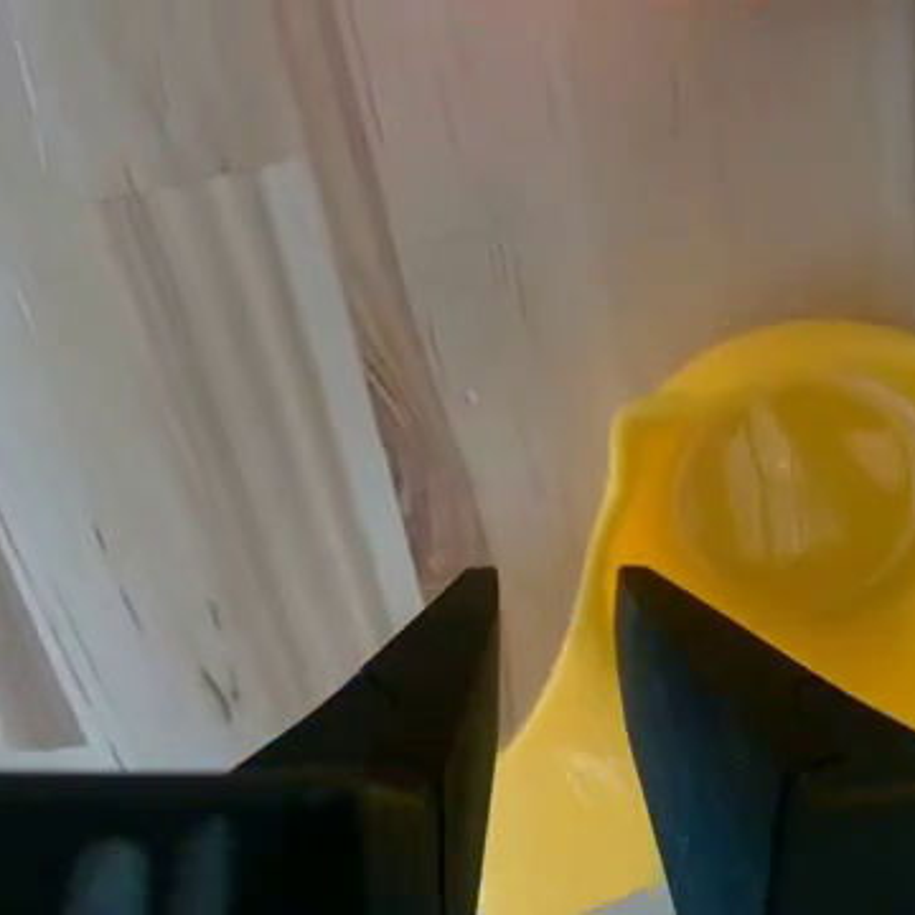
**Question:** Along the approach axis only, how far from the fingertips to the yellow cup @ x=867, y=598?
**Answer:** Around 3.2 cm to go.

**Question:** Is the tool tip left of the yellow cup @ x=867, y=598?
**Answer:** Yes

